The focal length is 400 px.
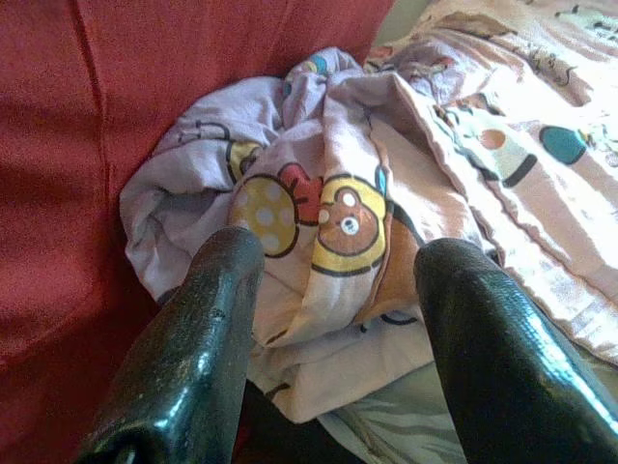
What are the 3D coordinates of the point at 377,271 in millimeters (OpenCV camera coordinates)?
(48, 27, 275)

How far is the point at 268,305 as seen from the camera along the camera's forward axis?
28.5 cm

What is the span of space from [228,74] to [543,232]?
343 millimetres

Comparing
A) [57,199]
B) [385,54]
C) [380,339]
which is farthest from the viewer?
[385,54]

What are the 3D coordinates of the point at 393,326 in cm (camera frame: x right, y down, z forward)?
(6.8, 7.6, 31.2)

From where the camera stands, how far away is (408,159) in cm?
32.7

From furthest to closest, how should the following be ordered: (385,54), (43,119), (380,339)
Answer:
1. (385,54)
2. (380,339)
3. (43,119)

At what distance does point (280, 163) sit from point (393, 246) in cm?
11.3

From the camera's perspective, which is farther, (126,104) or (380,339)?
(380,339)

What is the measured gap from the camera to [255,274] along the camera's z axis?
0.09 meters

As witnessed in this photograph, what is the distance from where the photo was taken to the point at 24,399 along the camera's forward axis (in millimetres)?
301

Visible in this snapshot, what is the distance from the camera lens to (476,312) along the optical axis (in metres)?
0.07

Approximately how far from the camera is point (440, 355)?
9.0 centimetres

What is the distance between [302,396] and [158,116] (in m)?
0.26

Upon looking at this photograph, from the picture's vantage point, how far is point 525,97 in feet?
1.88

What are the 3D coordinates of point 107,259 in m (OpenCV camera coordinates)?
(-0.172, 0.023, 0.331)

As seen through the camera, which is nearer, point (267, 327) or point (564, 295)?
point (267, 327)

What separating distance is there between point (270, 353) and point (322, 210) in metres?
0.13

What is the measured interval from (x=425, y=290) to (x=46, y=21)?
21.3cm

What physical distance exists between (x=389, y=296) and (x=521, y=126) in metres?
0.31

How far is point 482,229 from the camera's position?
326mm

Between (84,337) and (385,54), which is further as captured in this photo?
(385,54)

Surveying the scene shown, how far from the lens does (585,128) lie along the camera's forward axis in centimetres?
45.8
